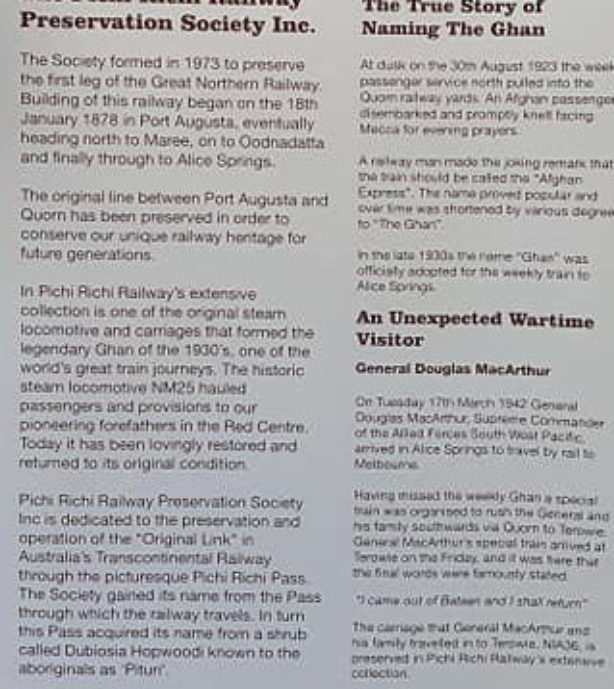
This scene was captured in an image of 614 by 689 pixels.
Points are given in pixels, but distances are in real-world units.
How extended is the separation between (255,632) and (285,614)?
0.04 m

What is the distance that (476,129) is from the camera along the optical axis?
1389 mm

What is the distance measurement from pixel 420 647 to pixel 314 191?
537mm

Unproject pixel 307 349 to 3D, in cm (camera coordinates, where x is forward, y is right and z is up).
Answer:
(144, 0, 0)

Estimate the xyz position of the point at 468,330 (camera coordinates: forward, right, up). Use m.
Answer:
(1.43, 0.18, 0.02)

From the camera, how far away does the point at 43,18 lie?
4.52ft

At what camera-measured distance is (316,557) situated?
1.48 m

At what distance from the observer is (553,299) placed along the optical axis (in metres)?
1.42

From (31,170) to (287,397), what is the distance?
384 mm

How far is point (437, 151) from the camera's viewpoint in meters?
1.39

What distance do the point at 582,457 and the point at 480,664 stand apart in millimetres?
268

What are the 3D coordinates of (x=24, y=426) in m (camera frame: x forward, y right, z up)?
(1.46, -0.32, -0.09)

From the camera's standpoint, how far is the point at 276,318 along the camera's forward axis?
4.70 feet

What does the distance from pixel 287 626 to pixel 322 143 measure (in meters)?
0.55

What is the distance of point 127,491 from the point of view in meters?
1.47

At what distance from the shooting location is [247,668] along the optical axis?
150cm

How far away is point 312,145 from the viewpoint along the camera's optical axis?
140 cm

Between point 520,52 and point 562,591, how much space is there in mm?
614
